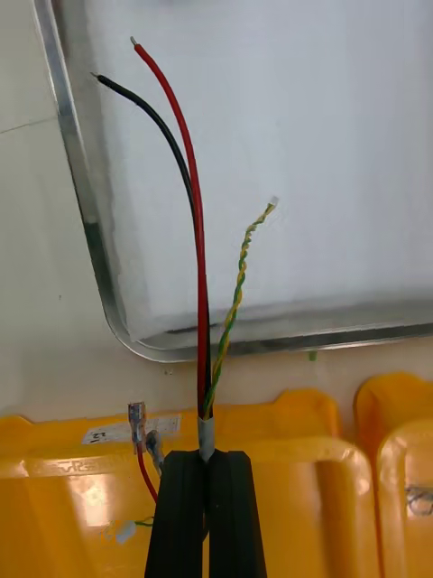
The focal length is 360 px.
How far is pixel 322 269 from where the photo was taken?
0.23 meters

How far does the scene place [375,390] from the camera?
24.5cm

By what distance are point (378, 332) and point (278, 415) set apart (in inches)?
3.36

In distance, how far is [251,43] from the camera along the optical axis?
20.7cm

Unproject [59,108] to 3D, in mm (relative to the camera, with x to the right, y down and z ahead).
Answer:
(-87, -105, 205)

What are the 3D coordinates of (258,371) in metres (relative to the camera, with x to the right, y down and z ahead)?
(0.037, 0.062, 0.265)

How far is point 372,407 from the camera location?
0.24m

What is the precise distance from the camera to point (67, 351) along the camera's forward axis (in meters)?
0.28

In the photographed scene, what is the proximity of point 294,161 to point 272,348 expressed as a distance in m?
0.12

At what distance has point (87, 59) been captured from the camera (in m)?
0.22

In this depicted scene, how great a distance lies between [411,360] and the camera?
247 millimetres

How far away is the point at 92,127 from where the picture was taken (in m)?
0.23

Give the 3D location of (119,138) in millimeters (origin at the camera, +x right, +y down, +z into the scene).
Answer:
(-58, -97, 230)

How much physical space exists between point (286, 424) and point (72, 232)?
0.649 feet

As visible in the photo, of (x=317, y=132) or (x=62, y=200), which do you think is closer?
(x=317, y=132)

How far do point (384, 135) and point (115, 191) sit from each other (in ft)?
0.56

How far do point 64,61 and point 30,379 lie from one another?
236 mm

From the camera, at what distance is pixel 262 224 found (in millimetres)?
231

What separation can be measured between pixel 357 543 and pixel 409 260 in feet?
0.57

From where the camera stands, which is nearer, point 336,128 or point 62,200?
point 336,128

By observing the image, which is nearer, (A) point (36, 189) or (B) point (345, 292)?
(B) point (345, 292)
